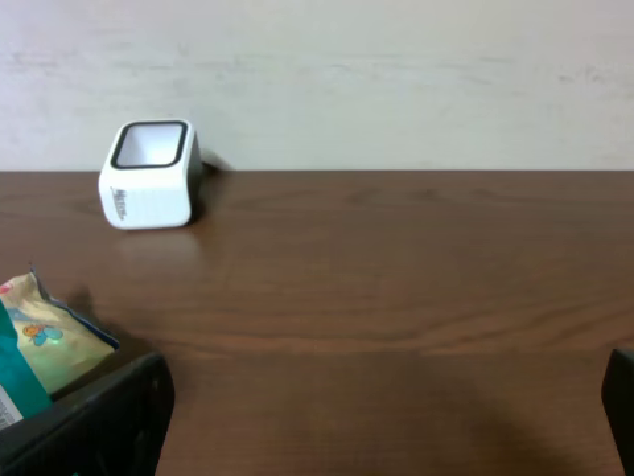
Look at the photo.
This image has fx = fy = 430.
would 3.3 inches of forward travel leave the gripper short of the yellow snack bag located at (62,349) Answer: yes
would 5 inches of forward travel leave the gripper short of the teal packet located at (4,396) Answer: no
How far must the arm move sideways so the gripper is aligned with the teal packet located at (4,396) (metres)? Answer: left by 0.163 metres
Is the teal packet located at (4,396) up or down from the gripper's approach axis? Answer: down
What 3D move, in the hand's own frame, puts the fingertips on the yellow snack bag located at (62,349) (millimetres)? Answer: left by 187 millimetres, then down by 92 millimetres, then forward by 125 millimetres
